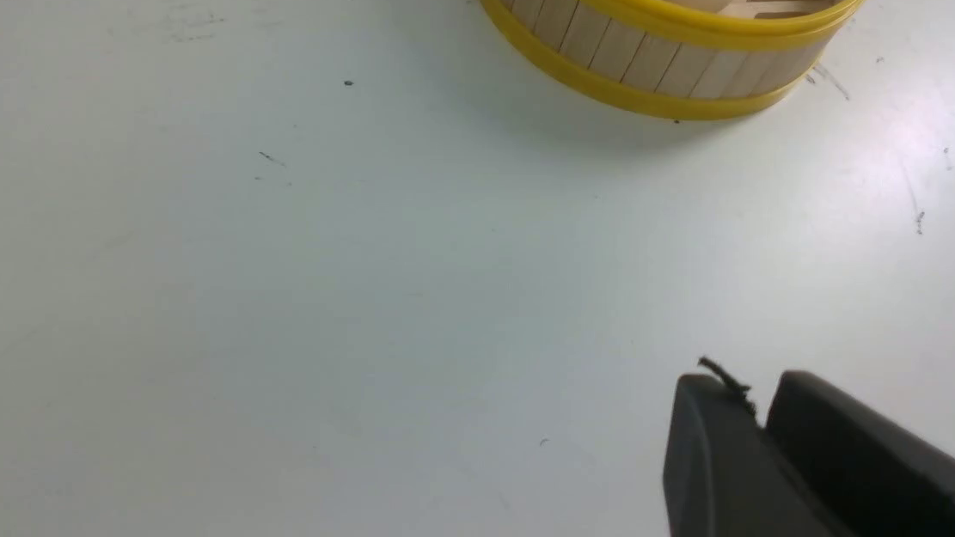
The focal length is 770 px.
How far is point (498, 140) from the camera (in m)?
0.39
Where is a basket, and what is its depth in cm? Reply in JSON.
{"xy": [670, 61], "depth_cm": 38.6}
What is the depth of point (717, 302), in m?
0.36
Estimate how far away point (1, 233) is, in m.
0.32
